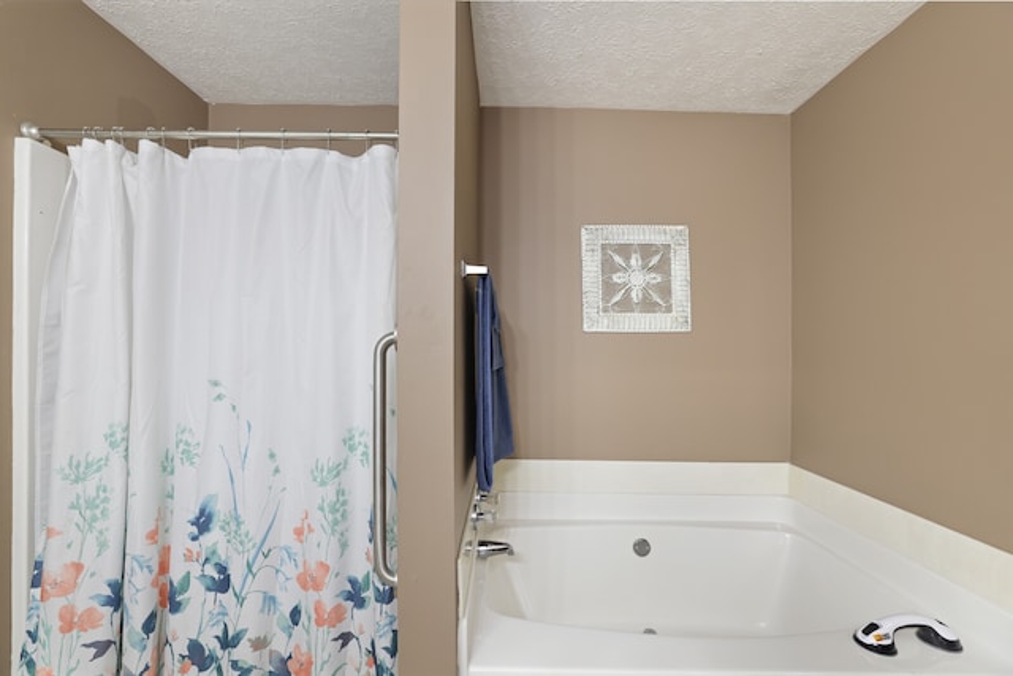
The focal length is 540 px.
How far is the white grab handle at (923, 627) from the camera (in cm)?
129.6
